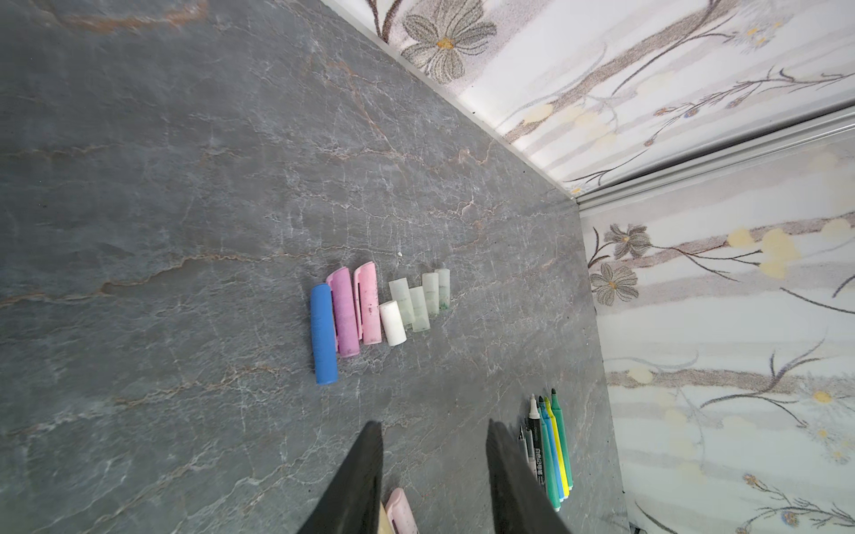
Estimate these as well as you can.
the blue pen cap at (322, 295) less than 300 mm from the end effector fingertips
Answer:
yes
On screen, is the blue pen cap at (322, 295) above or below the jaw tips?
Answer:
above
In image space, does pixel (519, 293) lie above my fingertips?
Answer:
yes
